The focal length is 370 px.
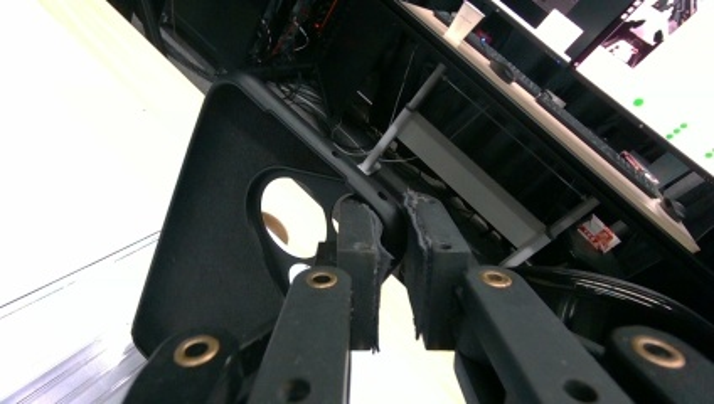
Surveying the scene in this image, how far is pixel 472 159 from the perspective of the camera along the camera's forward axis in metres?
1.50

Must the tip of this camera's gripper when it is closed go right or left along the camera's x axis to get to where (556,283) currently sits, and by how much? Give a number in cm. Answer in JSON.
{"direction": "right", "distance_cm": 22.6}

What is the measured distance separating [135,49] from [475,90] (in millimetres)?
699

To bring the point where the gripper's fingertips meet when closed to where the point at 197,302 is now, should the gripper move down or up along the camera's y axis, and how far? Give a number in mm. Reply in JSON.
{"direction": "down", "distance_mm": 35}

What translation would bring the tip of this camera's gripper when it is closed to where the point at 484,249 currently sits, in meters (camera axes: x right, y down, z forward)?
(0.628, 0.227, 1.692)

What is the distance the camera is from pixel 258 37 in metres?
1.52

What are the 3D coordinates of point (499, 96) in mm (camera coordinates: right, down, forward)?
(330, -243, 836)

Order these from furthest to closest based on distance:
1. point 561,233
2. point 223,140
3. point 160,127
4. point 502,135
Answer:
point 502,135
point 561,233
point 160,127
point 223,140

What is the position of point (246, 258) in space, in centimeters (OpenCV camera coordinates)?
(-3.8, 2.0, 12.9)

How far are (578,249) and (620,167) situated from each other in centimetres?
50.6

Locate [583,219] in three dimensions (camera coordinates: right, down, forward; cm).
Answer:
(95.1, 7.2, 151.3)

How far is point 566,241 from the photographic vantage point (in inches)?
57.53

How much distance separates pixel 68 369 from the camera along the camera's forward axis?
174mm

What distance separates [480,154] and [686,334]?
134.7 centimetres

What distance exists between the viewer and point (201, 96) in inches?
16.19

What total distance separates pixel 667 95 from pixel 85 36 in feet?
4.62

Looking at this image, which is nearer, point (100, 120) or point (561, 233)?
point (100, 120)

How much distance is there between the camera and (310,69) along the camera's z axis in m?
1.96

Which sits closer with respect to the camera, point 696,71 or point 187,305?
point 187,305

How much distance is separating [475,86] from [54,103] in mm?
795

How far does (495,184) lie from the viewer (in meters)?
1.47

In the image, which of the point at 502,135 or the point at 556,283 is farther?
the point at 502,135

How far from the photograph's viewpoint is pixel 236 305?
0.14 meters

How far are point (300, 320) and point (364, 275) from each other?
0.02 metres

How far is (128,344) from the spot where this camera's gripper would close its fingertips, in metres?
0.17

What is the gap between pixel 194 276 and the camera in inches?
5.91

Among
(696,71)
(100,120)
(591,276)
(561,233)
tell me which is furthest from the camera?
(561,233)
